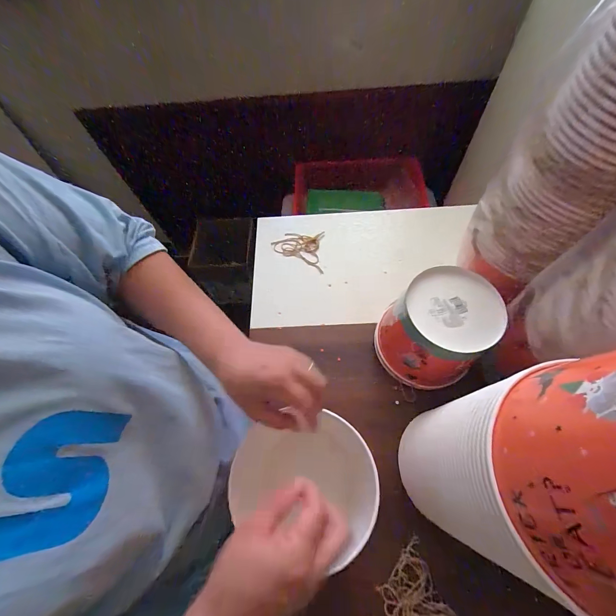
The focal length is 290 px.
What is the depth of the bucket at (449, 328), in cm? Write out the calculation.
Edges: (391, 375), (486, 280)
Actual span ≈ 21.4 cm
Apparent span = √((486 - 391)² + (375 - 280)²) = 134 px
Distance = focal length × actual span / apparent span = 290 × 21.4 / 134 = 46.3 cm
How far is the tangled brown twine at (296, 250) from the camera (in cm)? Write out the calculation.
Edges: (271, 244), (319, 244)
Actual span ≈ 10.6 cm
Apparent span = 319 - 271 = 48 px
Distance = focal length × actual span / apparent span = 290 × 10.6 / 48 = 64.0 cm
